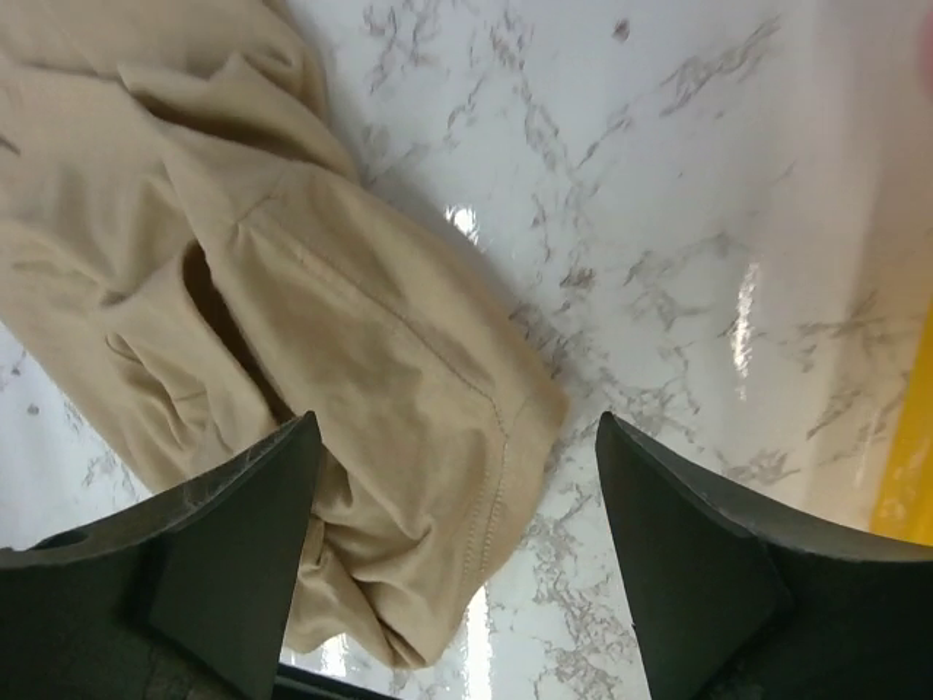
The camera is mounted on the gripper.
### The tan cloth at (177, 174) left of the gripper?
yes

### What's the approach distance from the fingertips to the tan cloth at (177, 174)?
9.1cm

